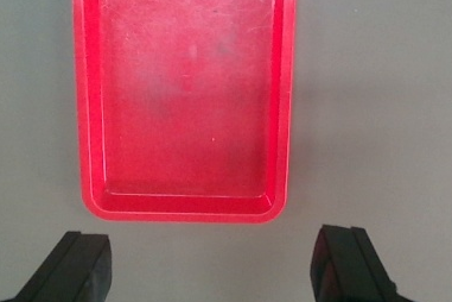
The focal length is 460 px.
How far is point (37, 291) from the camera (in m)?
0.170
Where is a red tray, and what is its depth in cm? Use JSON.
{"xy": [185, 42], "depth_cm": 58.2}
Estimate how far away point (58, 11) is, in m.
0.575
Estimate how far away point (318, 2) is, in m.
0.576
